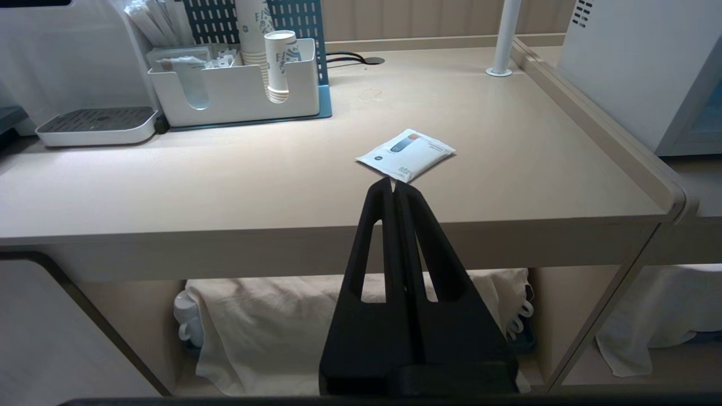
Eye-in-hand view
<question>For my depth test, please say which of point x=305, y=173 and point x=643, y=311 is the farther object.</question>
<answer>Point x=643, y=311 lies farther out.</answer>
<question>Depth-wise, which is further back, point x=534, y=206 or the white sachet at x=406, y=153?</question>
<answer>That's the white sachet at x=406, y=153.</answer>
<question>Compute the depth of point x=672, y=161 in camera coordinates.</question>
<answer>It's roughly 0.530 m from the lens.</answer>
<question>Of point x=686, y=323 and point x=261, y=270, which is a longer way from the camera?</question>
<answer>It would be point x=686, y=323.</answer>
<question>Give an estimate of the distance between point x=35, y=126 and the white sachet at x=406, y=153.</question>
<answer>Straight line: 0.663 m.</answer>
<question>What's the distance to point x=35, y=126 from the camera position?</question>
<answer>The camera is 0.655 m from point x=35, y=126.</answer>
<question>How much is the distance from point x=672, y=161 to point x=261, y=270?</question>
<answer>Roughly 0.610 m.</answer>
